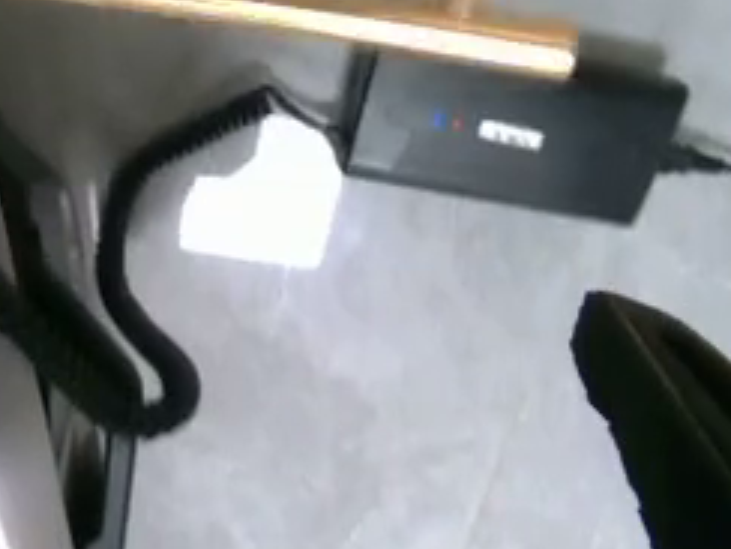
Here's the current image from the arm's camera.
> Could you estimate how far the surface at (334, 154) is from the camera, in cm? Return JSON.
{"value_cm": 68.9}
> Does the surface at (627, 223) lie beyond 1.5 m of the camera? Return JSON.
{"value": false}
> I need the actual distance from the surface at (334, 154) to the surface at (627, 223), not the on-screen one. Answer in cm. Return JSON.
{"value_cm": 21.0}
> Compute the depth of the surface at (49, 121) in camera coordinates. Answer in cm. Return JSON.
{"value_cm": 66.1}
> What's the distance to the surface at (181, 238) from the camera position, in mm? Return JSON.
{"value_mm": 715}
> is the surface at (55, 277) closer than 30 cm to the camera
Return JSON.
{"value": false}
